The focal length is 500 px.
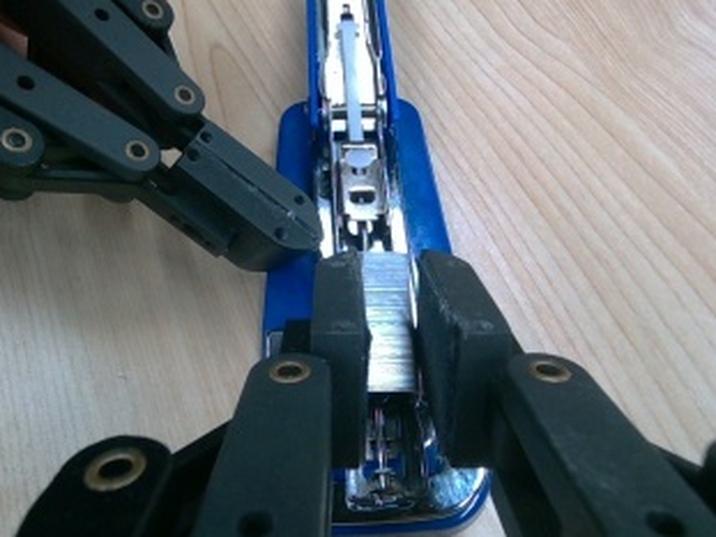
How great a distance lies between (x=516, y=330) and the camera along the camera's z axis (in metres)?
0.15

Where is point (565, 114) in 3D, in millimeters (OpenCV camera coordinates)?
(77, -57, 187)

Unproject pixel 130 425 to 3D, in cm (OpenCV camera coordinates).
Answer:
(-6.2, 4.2, 13.4)

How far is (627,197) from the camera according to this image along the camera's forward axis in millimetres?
171

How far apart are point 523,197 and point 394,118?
5.7 cm

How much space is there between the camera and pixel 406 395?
3.73 inches

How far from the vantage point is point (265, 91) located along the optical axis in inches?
7.42

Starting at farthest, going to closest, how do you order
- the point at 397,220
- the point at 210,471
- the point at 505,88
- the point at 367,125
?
the point at 505,88 > the point at 367,125 > the point at 397,220 > the point at 210,471

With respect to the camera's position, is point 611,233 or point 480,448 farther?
point 611,233

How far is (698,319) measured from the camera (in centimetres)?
15.2

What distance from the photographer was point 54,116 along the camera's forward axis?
97 millimetres

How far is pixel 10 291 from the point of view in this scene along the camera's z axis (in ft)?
0.49

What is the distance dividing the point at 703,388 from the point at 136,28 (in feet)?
0.58

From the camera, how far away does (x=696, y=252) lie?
16.2cm

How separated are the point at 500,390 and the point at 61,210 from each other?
154 mm

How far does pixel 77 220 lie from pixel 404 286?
0.12 meters

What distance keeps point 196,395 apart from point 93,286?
4.9 centimetres

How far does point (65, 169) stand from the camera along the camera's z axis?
102 millimetres

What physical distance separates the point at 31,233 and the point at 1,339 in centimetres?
3.6

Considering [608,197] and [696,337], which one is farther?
[608,197]

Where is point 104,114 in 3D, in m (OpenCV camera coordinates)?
(-0.053, -0.032, 0.104)

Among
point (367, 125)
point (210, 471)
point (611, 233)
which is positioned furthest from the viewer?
point (611, 233)

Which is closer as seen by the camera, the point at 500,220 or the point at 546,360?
the point at 546,360
